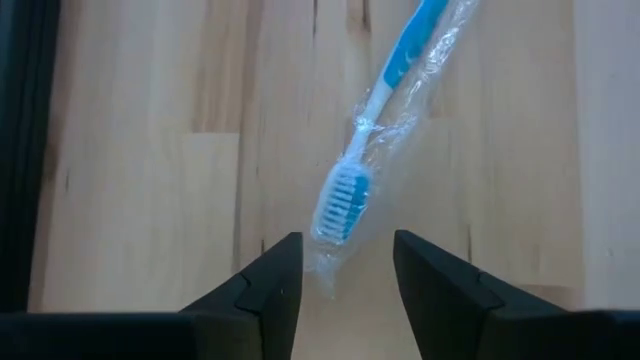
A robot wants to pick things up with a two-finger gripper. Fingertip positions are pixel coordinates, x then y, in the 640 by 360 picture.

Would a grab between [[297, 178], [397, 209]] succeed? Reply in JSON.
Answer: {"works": true}

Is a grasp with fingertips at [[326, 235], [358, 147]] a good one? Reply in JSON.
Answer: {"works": false, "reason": "too_narrow"}

